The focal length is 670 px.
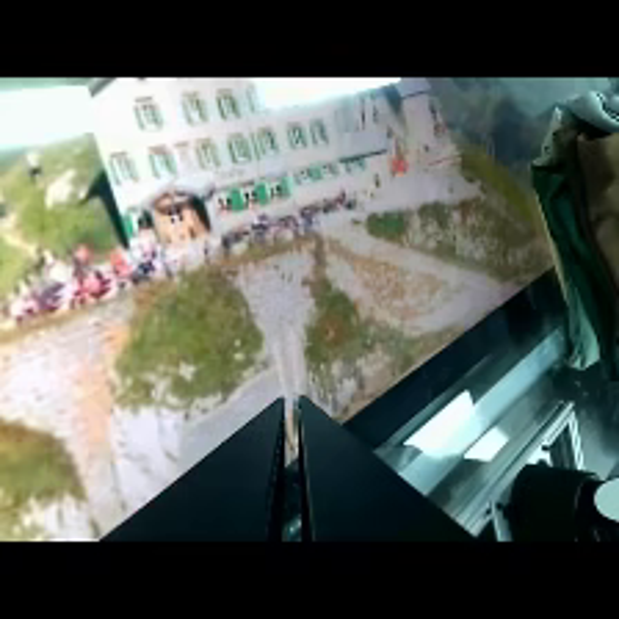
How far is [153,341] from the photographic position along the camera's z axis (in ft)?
1.406

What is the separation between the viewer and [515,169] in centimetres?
81.4

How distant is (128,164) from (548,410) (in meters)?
0.664

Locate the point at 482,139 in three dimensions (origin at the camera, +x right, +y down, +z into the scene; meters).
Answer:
(0.220, -0.205, 0.752)

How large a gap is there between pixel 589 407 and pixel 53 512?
2.687 ft

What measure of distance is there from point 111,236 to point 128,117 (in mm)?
77

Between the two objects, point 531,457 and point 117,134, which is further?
point 531,457

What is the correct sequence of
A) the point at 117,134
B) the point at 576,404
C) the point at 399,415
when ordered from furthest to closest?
the point at 576,404 → the point at 399,415 → the point at 117,134

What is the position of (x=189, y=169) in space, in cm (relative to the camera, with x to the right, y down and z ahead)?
(-6.7, -10.2, 45.1)

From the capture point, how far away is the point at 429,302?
676 mm

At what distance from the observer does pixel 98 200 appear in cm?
40.1

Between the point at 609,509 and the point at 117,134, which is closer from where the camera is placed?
the point at 117,134

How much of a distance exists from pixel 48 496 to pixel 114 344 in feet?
0.314

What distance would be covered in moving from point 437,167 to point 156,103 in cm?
34.9

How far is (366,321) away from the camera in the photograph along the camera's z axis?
596 millimetres

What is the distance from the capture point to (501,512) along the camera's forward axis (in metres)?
0.726

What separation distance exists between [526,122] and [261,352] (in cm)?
53.3

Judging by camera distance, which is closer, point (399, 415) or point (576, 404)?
point (399, 415)

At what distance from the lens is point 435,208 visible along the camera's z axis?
680mm

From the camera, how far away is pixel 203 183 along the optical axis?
45.9cm

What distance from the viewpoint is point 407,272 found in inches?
25.44

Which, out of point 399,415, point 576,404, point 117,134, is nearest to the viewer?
point 117,134

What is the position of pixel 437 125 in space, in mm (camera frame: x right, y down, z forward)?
(155, -202, 687)
